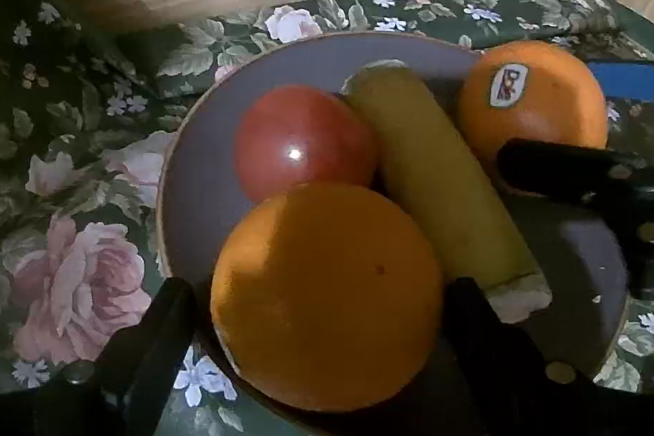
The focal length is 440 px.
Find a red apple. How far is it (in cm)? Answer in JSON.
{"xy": [305, 144], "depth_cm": 13.2}
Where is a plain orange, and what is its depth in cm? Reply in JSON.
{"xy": [326, 297], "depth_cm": 9.3}
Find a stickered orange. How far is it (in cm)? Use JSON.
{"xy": [534, 109], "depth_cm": 14.4}
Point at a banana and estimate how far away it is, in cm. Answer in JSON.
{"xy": [438, 187], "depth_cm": 14.0}
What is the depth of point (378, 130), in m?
0.159
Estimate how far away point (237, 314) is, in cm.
9.5
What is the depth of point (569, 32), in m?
0.282
